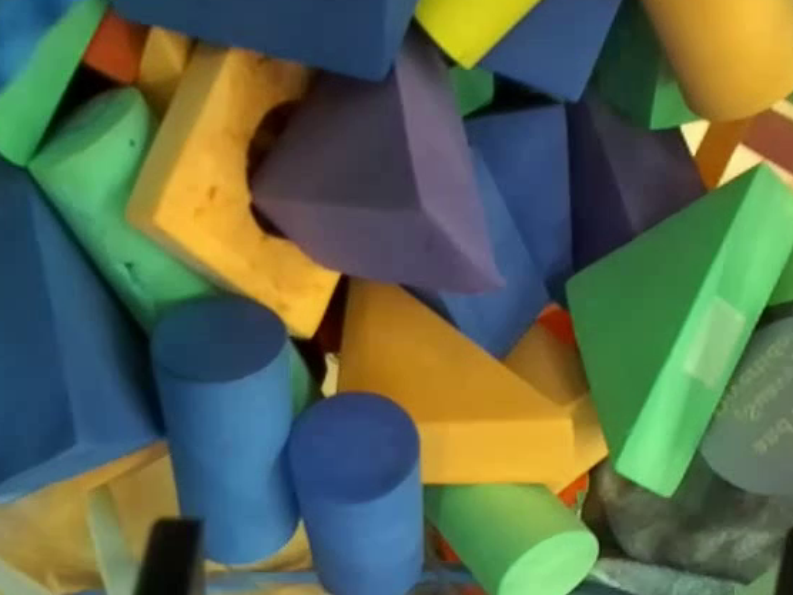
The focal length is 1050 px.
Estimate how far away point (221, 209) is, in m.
0.281
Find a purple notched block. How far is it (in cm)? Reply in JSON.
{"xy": [633, 177], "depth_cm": 36.4}
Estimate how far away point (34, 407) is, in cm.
26.3
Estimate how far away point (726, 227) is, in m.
0.324
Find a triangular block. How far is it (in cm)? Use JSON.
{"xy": [494, 427], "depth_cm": 33.1}
